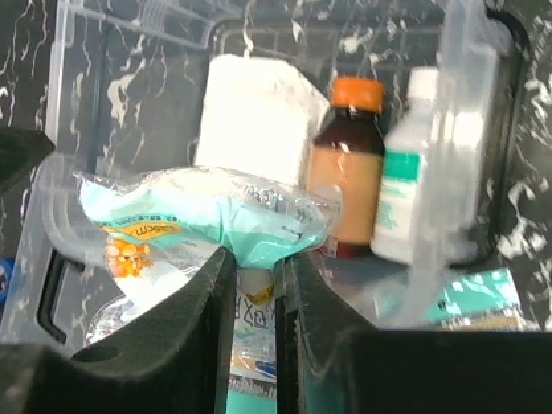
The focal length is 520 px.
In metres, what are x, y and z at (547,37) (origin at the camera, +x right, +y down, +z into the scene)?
(0.142, -0.089, 0.266)

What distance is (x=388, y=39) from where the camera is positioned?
0.310 meters

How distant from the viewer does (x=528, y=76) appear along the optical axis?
10.70 inches

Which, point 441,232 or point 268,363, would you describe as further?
point 441,232

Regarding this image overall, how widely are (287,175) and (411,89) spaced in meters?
0.090

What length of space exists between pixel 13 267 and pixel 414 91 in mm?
414

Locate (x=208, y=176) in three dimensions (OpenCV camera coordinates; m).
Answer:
(-0.018, -0.008, 0.136)

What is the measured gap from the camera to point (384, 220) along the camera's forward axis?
275mm

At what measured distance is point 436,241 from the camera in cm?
18.2

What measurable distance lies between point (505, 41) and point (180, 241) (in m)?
0.225

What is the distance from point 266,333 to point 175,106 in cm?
27.5

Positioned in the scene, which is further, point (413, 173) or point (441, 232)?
point (413, 173)

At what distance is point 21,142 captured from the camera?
0.248 m

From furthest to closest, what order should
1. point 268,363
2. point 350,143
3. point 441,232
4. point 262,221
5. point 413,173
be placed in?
point 350,143 → point 413,173 → point 441,232 → point 268,363 → point 262,221

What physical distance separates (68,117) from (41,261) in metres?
0.240

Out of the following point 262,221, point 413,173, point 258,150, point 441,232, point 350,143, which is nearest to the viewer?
point 262,221

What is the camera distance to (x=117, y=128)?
430mm

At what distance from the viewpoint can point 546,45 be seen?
0.875ft

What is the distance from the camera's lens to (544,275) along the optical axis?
0.893 feet

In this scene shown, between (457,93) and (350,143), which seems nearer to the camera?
(457,93)

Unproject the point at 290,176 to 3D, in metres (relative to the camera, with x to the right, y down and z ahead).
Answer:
(0.009, -0.019, 0.320)

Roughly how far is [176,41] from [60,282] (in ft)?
0.757

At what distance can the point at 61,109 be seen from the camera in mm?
279
